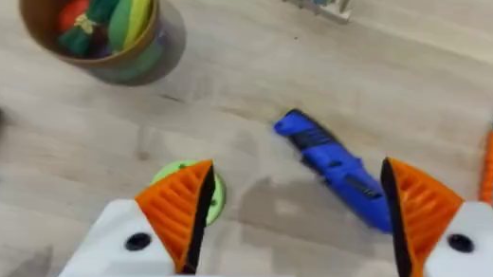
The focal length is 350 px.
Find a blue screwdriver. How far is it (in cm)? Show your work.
Location: (334, 169)
Edge pixels: (326, 184), (353, 155)
Span in the image = sqrt((353 - 326)**2 + (184 - 155)**2) = 40 px
Physical span ~ 5.0 cm
Depth = focal length * physical span / span in the image = 350 * 5.0 / 40 = 43.8 cm
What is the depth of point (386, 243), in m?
0.46
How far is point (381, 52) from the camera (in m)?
0.50
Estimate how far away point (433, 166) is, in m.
0.48
